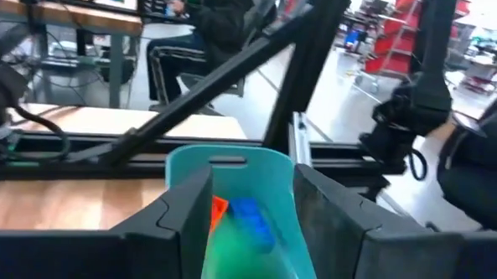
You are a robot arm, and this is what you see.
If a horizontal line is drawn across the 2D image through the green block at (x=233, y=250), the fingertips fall above it.
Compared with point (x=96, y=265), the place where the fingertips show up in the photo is higher.
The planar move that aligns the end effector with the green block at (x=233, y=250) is 0.3 in to the left and 6.1 in down.
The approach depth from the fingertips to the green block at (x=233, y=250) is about 4.9 in.
